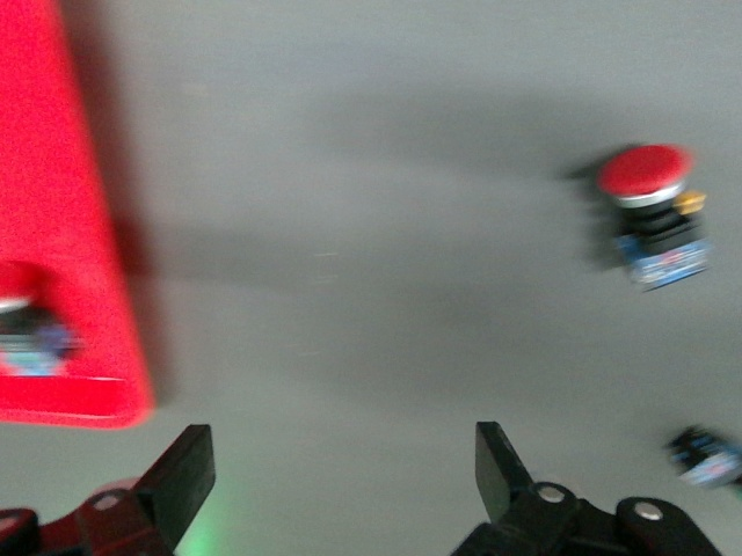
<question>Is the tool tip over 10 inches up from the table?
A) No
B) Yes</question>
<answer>A</answer>
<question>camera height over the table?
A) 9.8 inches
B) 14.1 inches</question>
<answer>A</answer>
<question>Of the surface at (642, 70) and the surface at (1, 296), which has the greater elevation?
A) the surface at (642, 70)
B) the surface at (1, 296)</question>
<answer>B</answer>
